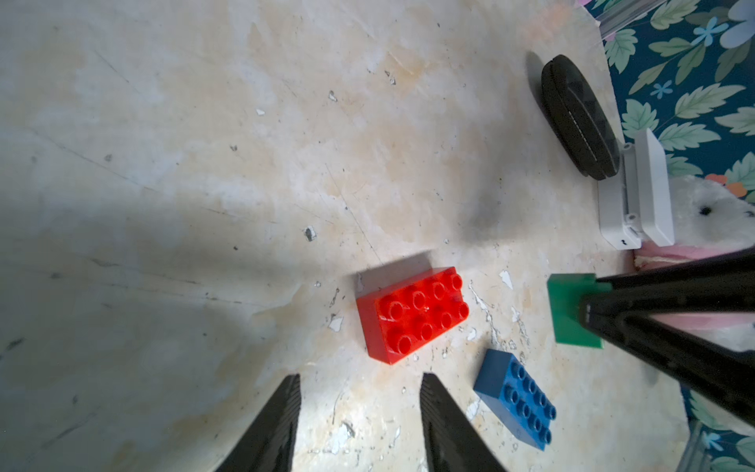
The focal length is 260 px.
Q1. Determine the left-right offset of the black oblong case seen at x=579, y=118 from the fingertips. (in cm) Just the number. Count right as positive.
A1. +24.6

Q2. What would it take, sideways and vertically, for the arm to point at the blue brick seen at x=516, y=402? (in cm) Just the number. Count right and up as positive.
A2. [+9.8, -7.9]

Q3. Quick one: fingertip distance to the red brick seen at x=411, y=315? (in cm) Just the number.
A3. 5.2

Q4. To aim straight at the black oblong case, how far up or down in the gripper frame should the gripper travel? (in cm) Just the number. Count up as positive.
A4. +6.5

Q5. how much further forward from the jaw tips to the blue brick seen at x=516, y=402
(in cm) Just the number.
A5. 4.5

